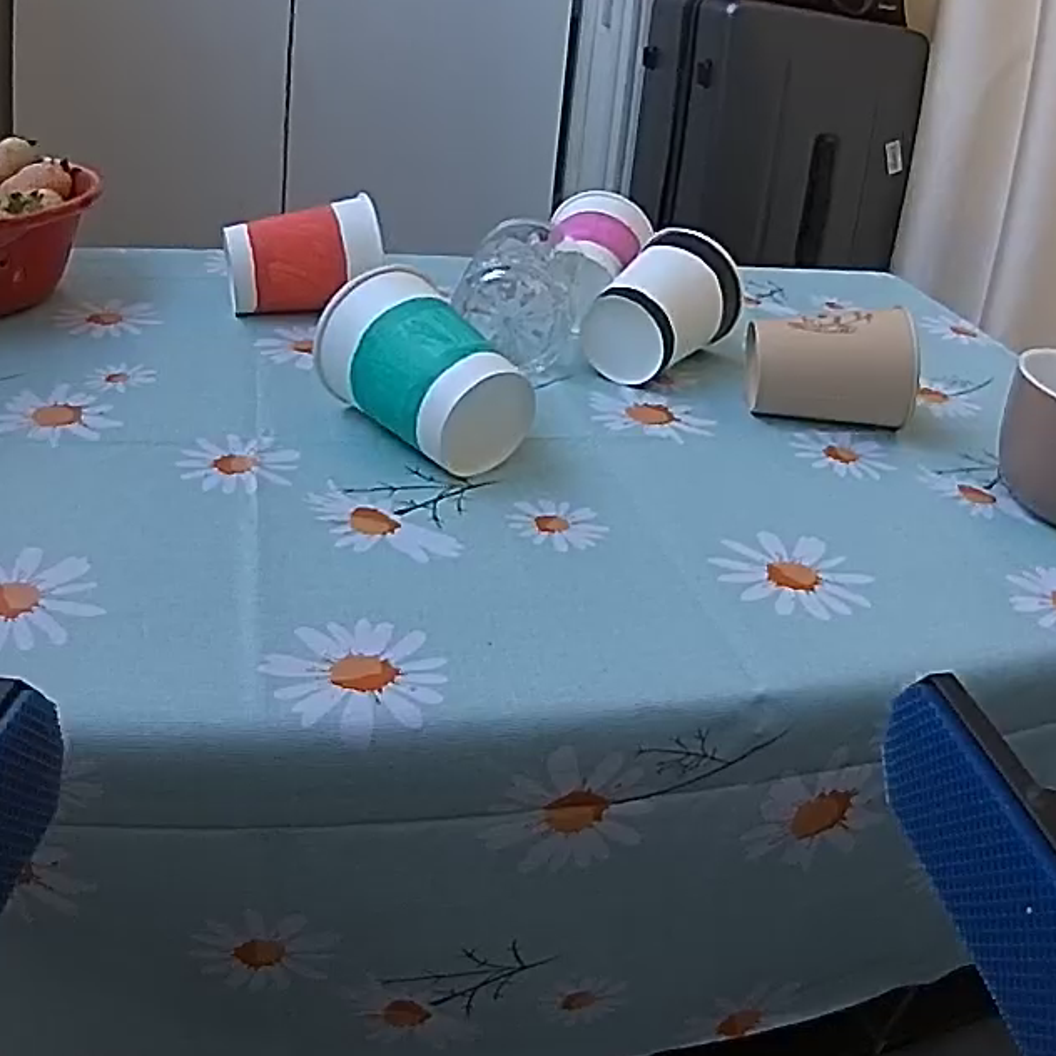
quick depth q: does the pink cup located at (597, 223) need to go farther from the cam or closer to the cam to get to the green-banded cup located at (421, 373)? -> Closer
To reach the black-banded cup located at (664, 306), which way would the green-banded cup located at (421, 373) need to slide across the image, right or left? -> Right
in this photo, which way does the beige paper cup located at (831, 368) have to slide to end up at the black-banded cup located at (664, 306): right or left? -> Left
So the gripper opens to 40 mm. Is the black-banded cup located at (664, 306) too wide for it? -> Yes
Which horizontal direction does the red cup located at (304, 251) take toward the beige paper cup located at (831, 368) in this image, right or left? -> Right
